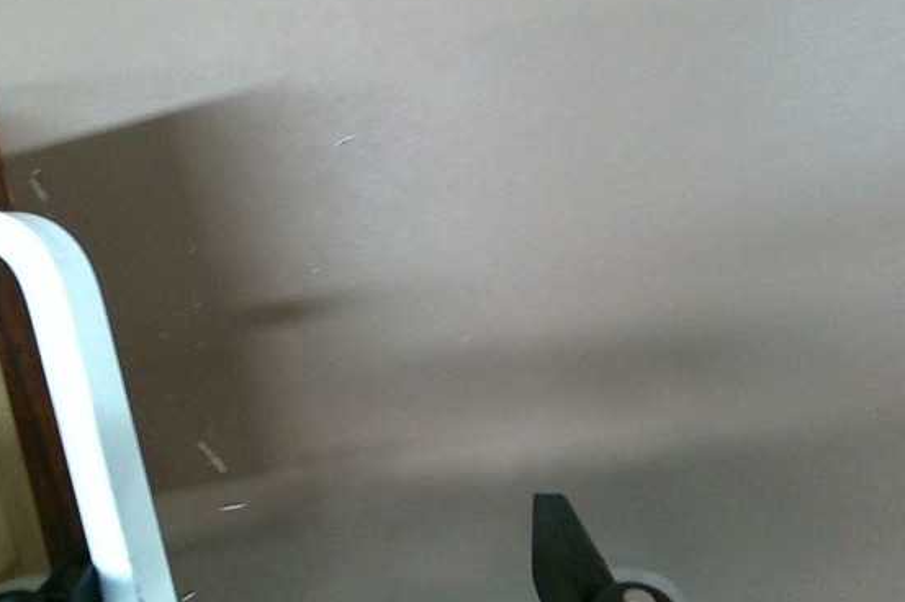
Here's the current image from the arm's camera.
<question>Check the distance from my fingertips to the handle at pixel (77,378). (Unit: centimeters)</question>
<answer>7.9</answer>
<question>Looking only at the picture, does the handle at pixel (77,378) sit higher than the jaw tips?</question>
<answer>yes</answer>
